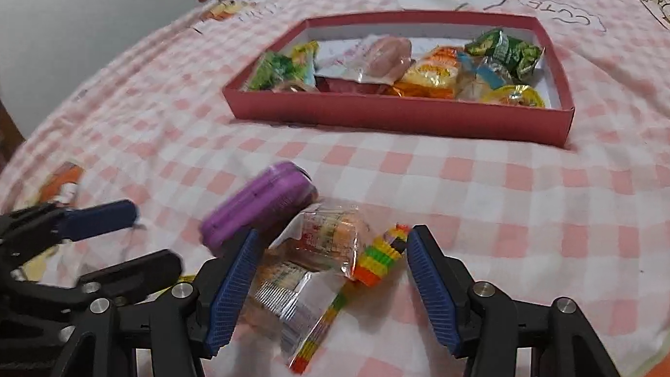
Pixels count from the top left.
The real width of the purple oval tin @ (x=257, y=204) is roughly 2.2 centimeters.
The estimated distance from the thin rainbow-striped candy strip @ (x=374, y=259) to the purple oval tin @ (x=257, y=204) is 5.3 centimeters.
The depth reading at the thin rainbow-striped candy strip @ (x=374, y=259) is 10.7 centimeters.
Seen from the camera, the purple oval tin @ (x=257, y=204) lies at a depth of 12.1 centimeters.
